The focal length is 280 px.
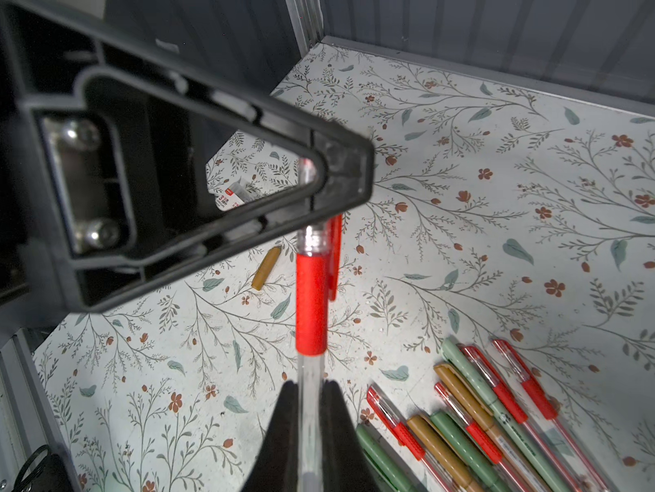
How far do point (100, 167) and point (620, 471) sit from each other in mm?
368

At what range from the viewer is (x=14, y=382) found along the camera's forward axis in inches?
14.79

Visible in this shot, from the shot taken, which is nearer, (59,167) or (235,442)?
(59,167)

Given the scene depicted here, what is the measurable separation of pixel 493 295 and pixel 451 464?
0.15 meters

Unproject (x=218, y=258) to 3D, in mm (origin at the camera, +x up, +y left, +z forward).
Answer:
(-3, 29, 72)

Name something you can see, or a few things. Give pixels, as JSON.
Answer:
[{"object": "clear-barrelled pen", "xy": [310, 298]}]

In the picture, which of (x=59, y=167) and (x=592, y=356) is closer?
(x=59, y=167)

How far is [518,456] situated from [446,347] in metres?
0.09

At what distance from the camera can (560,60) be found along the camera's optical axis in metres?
0.39

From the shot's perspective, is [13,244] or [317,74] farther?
[317,74]

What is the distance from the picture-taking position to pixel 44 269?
0.220ft

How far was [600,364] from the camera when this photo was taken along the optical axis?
253 mm

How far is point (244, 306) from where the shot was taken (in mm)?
348

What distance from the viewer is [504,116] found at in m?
0.38

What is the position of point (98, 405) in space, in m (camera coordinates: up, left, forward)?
(-0.187, 0.289, 0.335)

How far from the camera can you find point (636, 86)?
360 millimetres

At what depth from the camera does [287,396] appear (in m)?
0.08

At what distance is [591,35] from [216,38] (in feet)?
1.75
